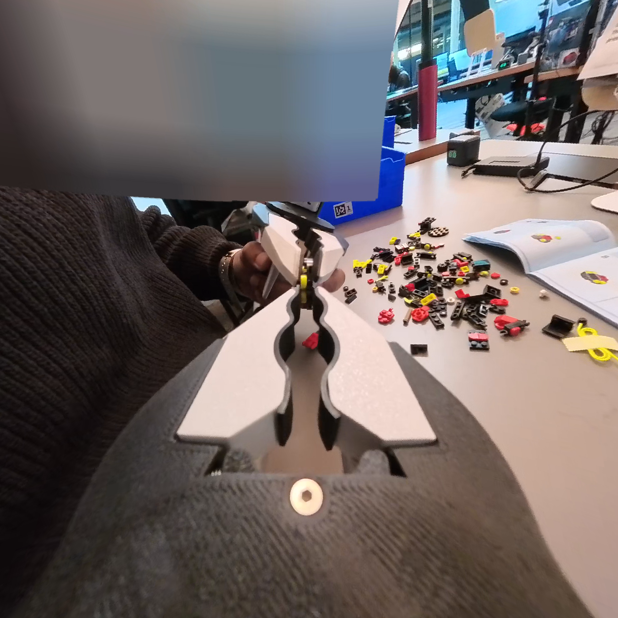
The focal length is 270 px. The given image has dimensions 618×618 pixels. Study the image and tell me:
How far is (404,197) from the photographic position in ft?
2.073

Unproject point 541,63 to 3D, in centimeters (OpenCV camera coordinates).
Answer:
(146.7, -154.5, 171.4)

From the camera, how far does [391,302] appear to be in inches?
13.37

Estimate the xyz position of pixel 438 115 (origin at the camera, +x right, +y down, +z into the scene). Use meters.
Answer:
(2.229, -3.311, 4.639)

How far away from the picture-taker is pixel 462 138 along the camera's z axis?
68.8 centimetres

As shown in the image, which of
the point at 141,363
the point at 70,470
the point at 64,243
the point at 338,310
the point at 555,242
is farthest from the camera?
the point at 555,242

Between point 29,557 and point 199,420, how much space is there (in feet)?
0.522

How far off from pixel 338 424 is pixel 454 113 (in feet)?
18.501

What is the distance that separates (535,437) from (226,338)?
0.715 feet

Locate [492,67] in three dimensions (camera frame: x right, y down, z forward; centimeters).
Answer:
(153.4, -201.4, 226.7)

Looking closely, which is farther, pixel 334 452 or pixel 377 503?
pixel 334 452

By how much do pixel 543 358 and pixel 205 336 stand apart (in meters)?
0.322

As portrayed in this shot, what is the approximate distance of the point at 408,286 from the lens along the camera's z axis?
1.135 feet

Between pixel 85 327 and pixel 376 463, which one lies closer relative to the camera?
pixel 376 463

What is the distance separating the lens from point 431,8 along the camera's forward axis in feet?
4.097

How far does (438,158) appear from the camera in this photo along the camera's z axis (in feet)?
2.728

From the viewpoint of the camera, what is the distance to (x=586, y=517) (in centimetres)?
14.6

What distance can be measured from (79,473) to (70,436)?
0.023 metres

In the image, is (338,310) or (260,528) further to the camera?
(338,310)

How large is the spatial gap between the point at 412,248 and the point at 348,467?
344 mm

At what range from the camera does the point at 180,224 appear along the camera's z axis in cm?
109.9

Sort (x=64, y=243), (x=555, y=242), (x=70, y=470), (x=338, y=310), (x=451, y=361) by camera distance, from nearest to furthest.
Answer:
(x=338, y=310) → (x=70, y=470) → (x=64, y=243) → (x=451, y=361) → (x=555, y=242)

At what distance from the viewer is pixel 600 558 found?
13.3 cm
